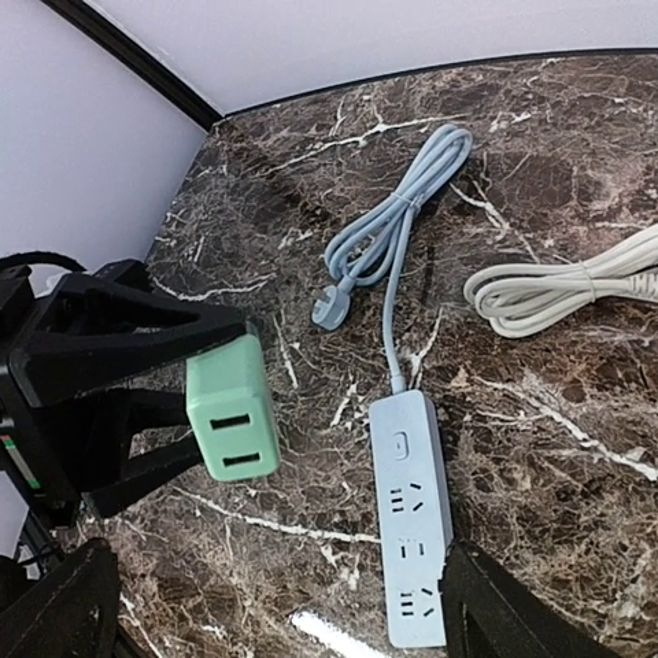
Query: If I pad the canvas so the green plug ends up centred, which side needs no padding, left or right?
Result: right
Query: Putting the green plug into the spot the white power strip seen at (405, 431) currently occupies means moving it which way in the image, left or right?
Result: right
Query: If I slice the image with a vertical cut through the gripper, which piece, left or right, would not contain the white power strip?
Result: left
